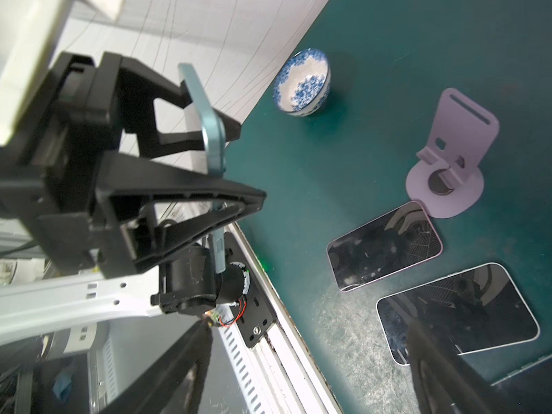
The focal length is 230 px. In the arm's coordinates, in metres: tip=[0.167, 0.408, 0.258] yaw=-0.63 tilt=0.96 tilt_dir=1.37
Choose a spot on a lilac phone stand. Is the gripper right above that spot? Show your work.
Lilac phone stand: at (445, 178)
Where the gripper would land: (406, 308)
Offset right in the picture ~ 0.068 m
Offset up in the picture ~ 0.121 m
Picture right, in the arm's axes = (cos(yaw), sin(yaw)) = (cos(-0.63), sin(-0.63)) = (0.808, -0.589)
Picture up, in the arm's axes = (-sin(yaw), cos(yaw)) = (0.589, 0.808)
Move = offset right * picture right + offset up * picture up = 0.068 * (0.808, -0.589) + 0.121 * (0.589, 0.808) = (0.126, 0.058) m
Goal = tip + move = (0.167, 0.408) + (0.126, 0.058) = (0.293, 0.466) m
Length of the move = sqrt(0.126**2 + 0.058**2) = 0.139 m
Lined up (within 0.02 m)? 0.139 >= 0.02, so no
